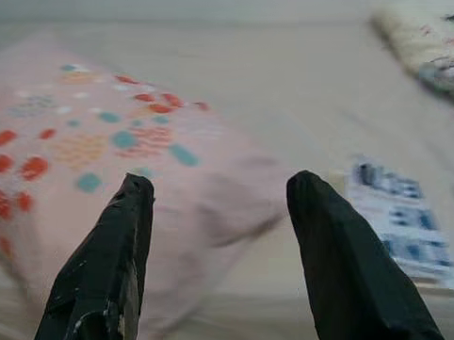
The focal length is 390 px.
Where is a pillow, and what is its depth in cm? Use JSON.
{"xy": [22, 159], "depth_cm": 46.5}
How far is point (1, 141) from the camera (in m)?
0.494
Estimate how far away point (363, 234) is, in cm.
7.5
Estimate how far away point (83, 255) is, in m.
0.072
